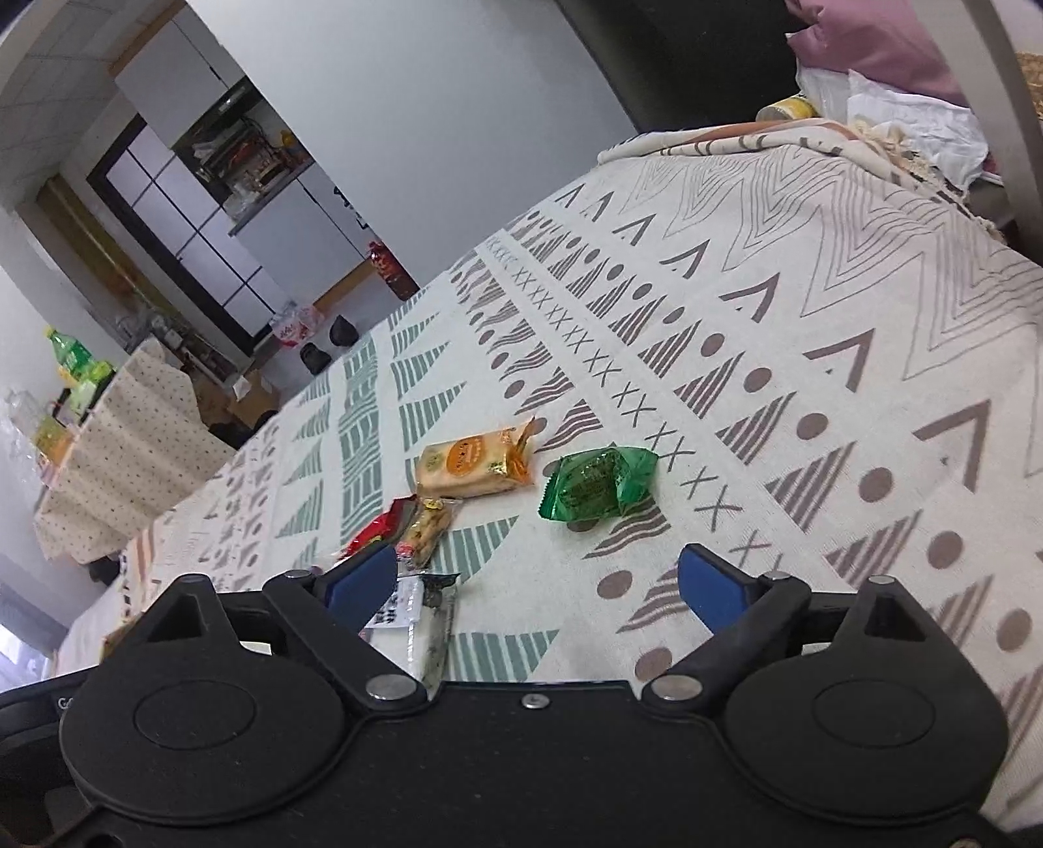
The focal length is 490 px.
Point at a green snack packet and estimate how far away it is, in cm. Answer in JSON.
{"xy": [592, 484], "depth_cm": 23.2}
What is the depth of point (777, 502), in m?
0.197
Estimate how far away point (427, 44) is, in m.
1.072
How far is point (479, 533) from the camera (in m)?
0.293
